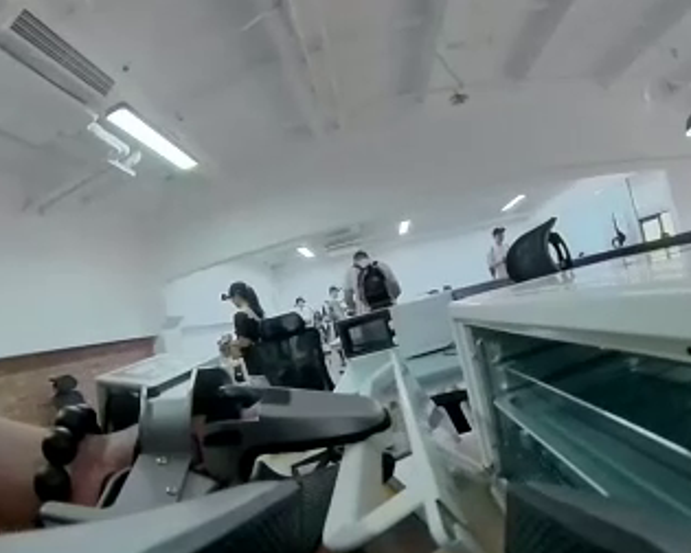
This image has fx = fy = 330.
3D distance between point (514, 433) and point (345, 36) = 351 cm
point (514, 433) vs point (378, 152) farther = point (378, 152)
measured depth of point (365, 80) = 352 cm
